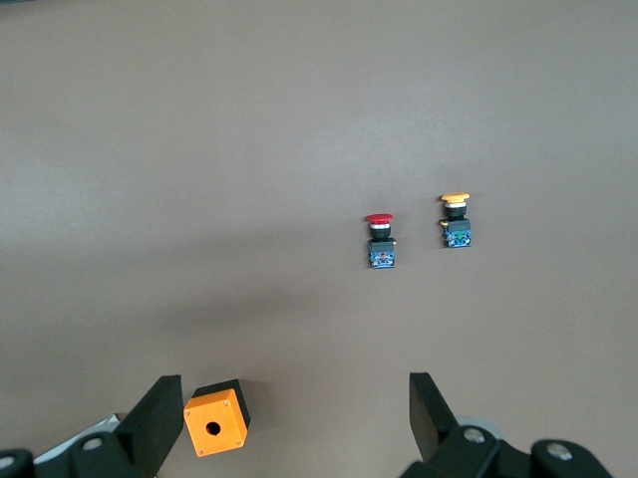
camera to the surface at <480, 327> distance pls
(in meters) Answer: 0.601
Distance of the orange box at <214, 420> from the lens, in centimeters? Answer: 55.6
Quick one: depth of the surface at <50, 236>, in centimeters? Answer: 58.4
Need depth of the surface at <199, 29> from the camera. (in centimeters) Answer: 54.0
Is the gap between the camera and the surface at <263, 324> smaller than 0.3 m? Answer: no
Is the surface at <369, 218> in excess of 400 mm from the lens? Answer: yes
